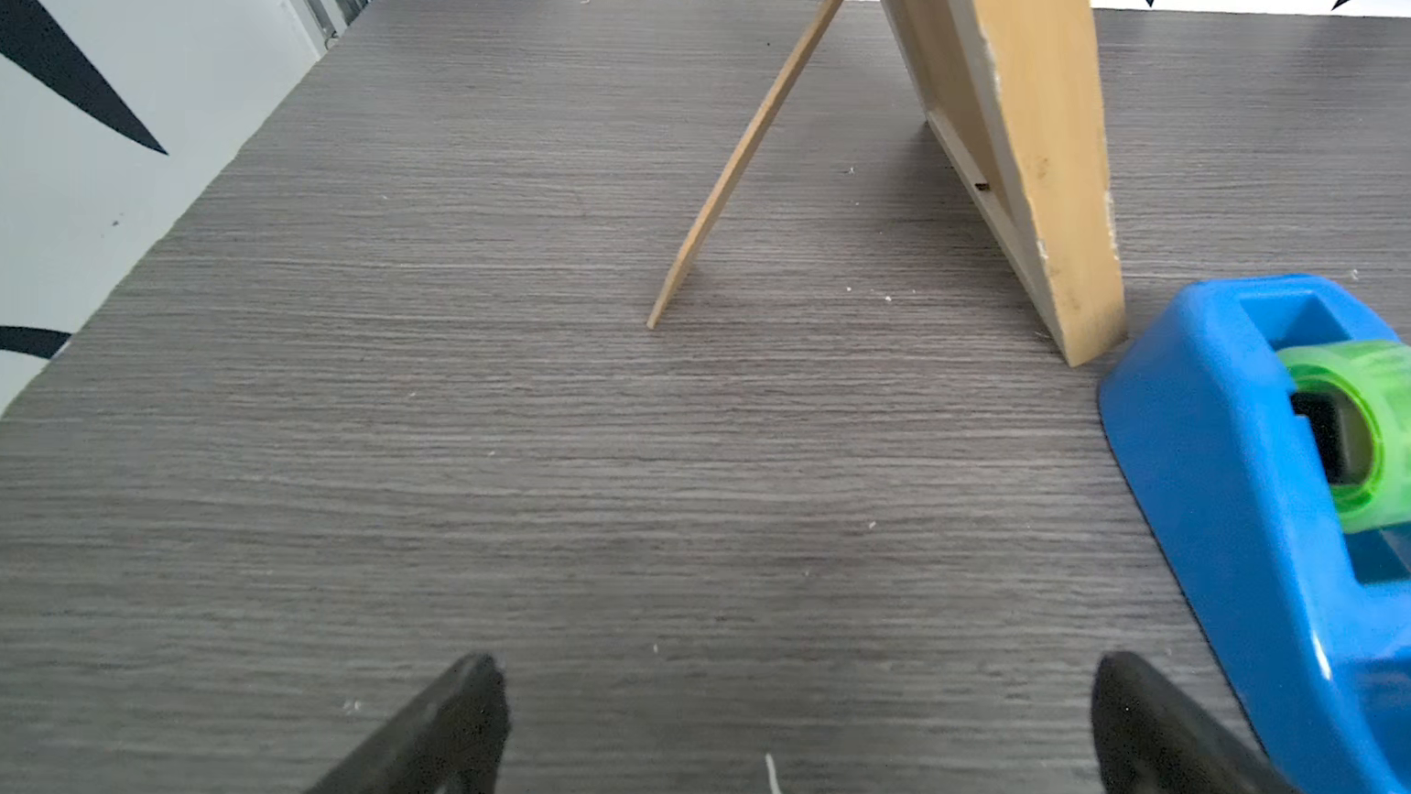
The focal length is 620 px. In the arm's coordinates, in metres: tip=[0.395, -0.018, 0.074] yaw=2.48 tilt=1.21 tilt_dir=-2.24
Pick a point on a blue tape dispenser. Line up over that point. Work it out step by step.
Blue tape dispenser: pixel (1272, 579)
Where the gripper would land: (777, 776)
Gap right in the picture ≈ 0.112 m
Gap up in the picture ≈ 0.030 m
Picture right, in the arm's axes = (cos(yaw), sin(yaw)) = (cos(2.48), sin(2.48)) = (-0.789, 0.614)
Picture up, in the arm's axes = (-sin(yaw), cos(yaw)) = (-0.614, -0.789)
Move = gap right × picture right + gap up × picture up = 0.112 × (-0.789, 0.614) + 0.030 × (-0.614, -0.789) = (-0.107, 0.045) m
Goal = tip + move = (0.395, -0.018) + (-0.107, 0.045) = (0.288, 0.027) m
Length of the move = √((-0.107)² + 0.045²) = 0.116 m
Lined up to begin with (within 0.02 m)? 0.116 ≥ 0.02, so no
